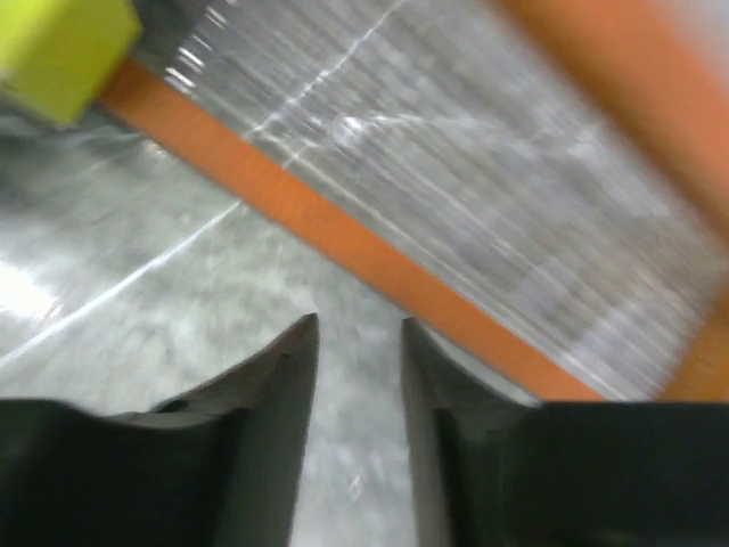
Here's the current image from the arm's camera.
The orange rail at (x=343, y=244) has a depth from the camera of 20 cm.
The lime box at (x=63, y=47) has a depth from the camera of 12 cm.
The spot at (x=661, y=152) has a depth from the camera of 27 cm.
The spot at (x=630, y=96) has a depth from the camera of 26 cm.
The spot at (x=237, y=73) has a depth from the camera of 20 cm.
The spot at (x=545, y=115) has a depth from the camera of 25 cm.
